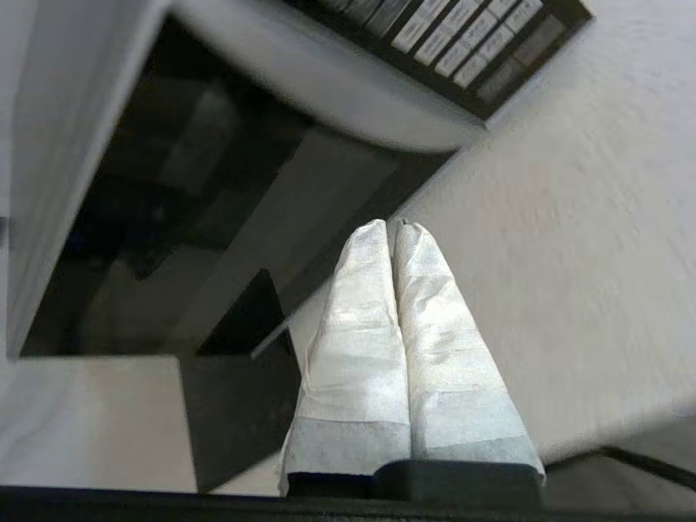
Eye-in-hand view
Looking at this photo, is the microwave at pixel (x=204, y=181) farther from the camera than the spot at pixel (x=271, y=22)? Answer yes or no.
Yes

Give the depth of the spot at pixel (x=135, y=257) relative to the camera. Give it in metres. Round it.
Around 0.37 m

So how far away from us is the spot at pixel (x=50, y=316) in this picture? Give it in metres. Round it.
Around 0.40 m

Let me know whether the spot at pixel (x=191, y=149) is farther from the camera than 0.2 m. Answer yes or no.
Yes

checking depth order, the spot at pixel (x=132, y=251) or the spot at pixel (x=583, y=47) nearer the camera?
The spot at pixel (x=583, y=47)

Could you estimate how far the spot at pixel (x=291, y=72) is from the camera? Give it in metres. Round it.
Around 0.25 m

